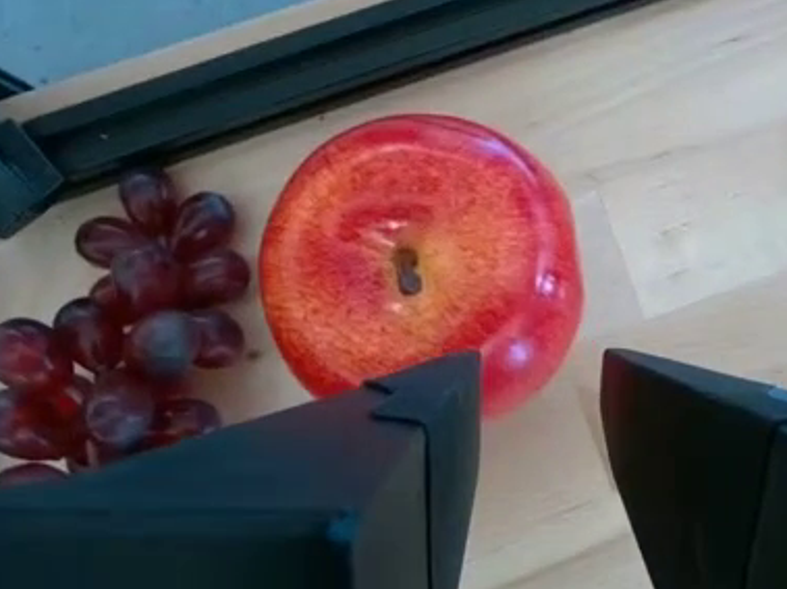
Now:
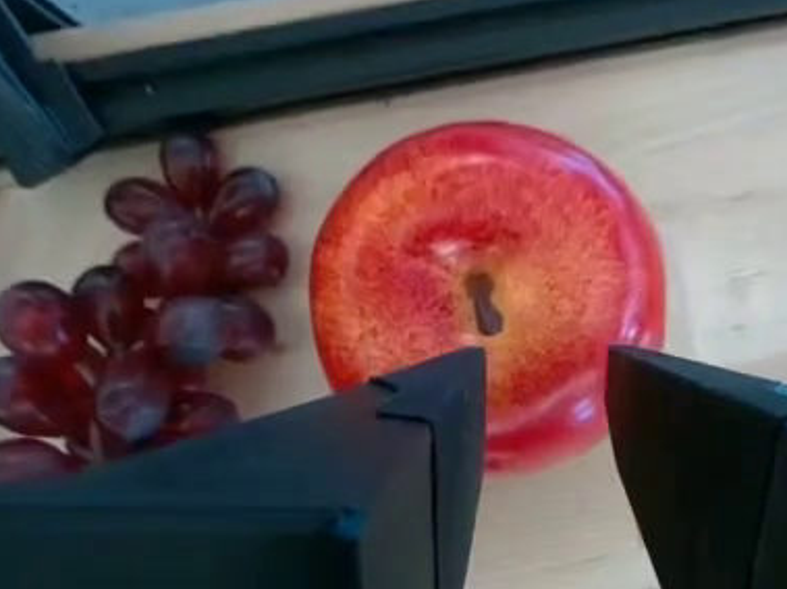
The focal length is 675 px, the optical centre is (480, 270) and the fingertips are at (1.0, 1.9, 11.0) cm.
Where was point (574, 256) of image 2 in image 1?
[481, 218]
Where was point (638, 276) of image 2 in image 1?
[545, 230]
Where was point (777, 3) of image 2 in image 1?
out of view
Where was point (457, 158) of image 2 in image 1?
[370, 150]
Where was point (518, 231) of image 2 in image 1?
[429, 204]
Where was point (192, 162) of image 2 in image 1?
[150, 196]
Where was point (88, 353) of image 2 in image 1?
[76, 379]
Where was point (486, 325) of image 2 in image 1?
[404, 285]
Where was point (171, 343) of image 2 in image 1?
[145, 355]
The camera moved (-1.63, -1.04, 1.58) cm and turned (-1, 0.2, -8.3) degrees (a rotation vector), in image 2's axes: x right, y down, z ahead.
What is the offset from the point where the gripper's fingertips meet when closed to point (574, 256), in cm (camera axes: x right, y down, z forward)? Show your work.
Match in image 1: (481, 218)
Lens distortion: small
Corrected for the turn = (481, 218) rotated by (1, -0.2, 8.3) degrees = (487, 207)
Shift in x = 487 - 574 = -87 px
Pixels from centre = 487 - 480 = 7 px
Depth = (focal length × move right - pixels from centre × move ahead) / shift = (675 × (-1.63) - 7 × 1.58) / (-87) = (-1100.25 - 11.06) / (-87) = -1111.31 / (-87) = 12.8 cm
Right of the camera = (x - centre x) × depth / focal length = (574 - 480) × 12.8 / 675 = 1.8 cm
Down from the camera = (y - centre y) × depth / focal length = (256 - 270) × 12.8 / 675 = -0.3 cm
Offset = (right, down, depth) - fingertips = (1.8, -0.3, 12.8) - (1.0, 1.9, 11.0) = (0.8, -2.2, 1.8) cm
Between the fingers? no
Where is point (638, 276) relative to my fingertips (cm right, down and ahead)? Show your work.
Match in image 1: (545, 230)
Lens distortion: small
Corrected for the turn = (545, 230) rotated by (1, -0.2, 8.3) degrees = (549, 228)
Shift in x = 549 - 638 = -89 px
Pixels from centre = 549 - 480 = 69 px
Depth = (focal length × move right - pixels from centre × move ahead) / shift = (675 × (-1.63) - 69 × 1.58) / (-89) = (-1100.25 - 109.02) / (-89) = -1209.27 / (-89) = 13.6 cm
Right of the camera = (x - centre x) × depth / focal length = (638 - 480) × 13.6 / 675 = 3.2 cm
Down from the camera = (y - centre y) × depth / focal length = (276 - 270) × 13.6 / 675 = 0.1 cm
Offset = (right, down, depth) - fingertips = (3.2, 0.1, 13.6) - (1.0, 1.9, 11.0) = (2.2, -1.8, 2.6) cm
Between the fingers? no
